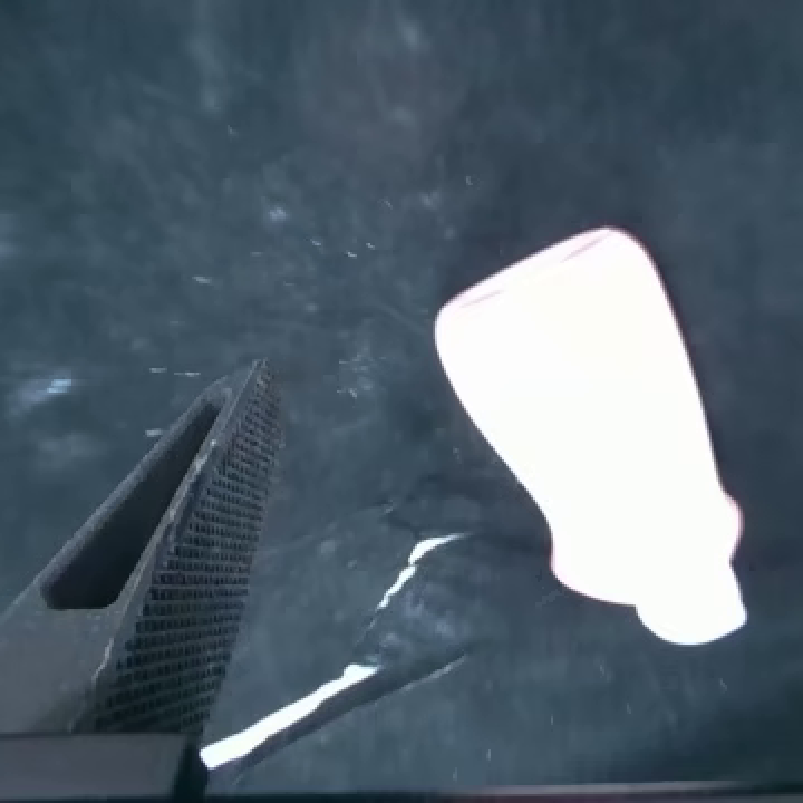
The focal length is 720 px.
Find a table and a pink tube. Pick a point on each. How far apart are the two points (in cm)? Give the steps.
Table: pixel (54, 204), depth ≈ 16.2 cm
Pink tube: pixel (594, 436), depth ≈ 17.2 cm
Gap across the image ≈ 13.5 cm
Depth gap = 17.2 - 16.2 = 1.0 cm
Total distance = √(gap across the image² + depth gap²) = √(13.5² + 1.0²) = 13.5 cm
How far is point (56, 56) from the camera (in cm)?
15.5
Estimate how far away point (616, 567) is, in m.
0.183
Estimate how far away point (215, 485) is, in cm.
9.3
